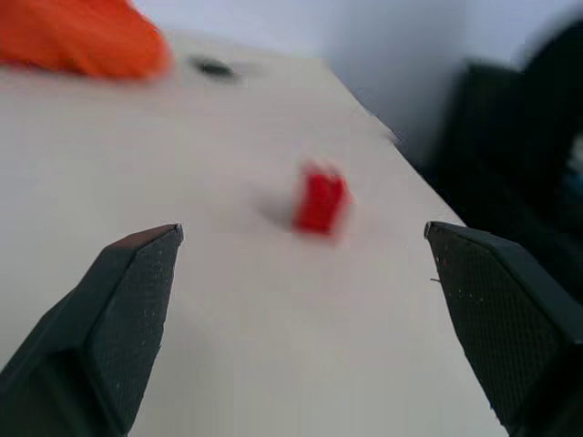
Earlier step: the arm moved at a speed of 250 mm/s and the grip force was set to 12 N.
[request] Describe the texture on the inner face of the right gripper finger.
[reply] It has a fine, ridged or grid-like texture.
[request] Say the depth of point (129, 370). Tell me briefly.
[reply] Its depth is about 6.9 centimetres.
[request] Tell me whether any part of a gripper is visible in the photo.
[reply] Yes, two dark gripper fingers are visible at the lower left and right.
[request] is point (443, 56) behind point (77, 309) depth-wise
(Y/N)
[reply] Y
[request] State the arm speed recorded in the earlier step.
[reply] The arm speed was 250 mm/s.
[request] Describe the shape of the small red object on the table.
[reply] It looks roughly like a small block, though it is blurry.
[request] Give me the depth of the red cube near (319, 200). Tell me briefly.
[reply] It's roughly 23.9 centimetres from the lens.
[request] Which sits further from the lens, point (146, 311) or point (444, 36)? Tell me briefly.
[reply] It's point (444, 36).
